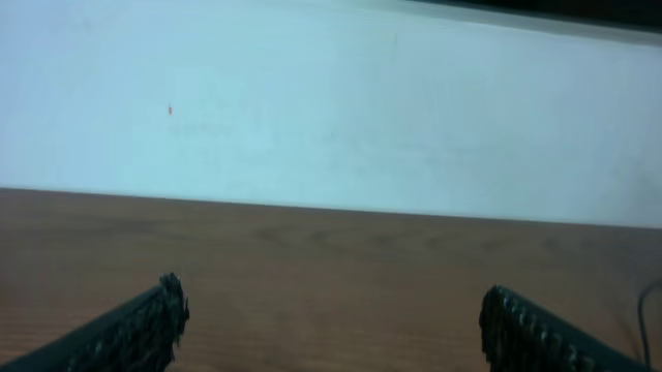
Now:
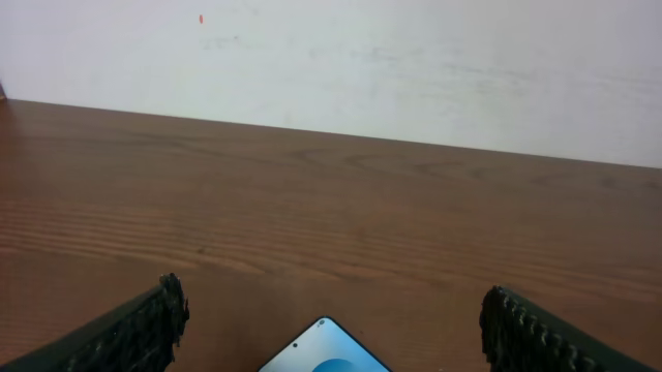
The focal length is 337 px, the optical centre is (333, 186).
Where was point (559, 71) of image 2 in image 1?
[501, 145]
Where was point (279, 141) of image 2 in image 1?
[248, 218]
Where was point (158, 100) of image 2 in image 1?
[128, 182]
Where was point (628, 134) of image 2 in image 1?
[568, 195]
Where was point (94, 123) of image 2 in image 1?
[62, 209]
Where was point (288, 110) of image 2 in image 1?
[255, 186]
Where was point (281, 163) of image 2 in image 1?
[249, 245]
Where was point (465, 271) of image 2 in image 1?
[422, 355]
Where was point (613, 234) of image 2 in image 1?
[557, 300]
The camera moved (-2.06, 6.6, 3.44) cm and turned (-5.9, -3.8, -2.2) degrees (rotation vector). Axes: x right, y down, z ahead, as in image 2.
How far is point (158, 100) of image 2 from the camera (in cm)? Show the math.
In image 1: (128, 182)
Lens distortion: small
Corrected for the turn = (128, 182) rotated by (5.9, 3.8, 2.2) degrees = (157, 141)
Parallax in y = 141 - 100 = 41 px
Pixels from centre = 141 - 186 = -45 px
Depth = (focal length * move down - pixels from centre * move ahead) / parallax = (337 * 6.6 - (-45) * 3.44) / 41 = (2224.2 - (-154.8)) / 41 = 2379 / 41 = 58.0 cm
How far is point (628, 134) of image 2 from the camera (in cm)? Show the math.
In image 1: (568, 195)
Lens distortion: small
Corrected for the turn = (568, 195) rotated by (5.9, 3.8, 2.2) degrees = (603, 170)
Parallax in y = 170 - 134 = 36 px
Pixels from centre = 170 - 186 = -16 px
Depth = (focal length * move down - pixels from centre * move ahead) / parallax = (337 * 6.6 - (-16) * 3.44) / 36 = (2224.2 - (-55.04)) / 36 = 2279.24 / 36 = 63.3 cm
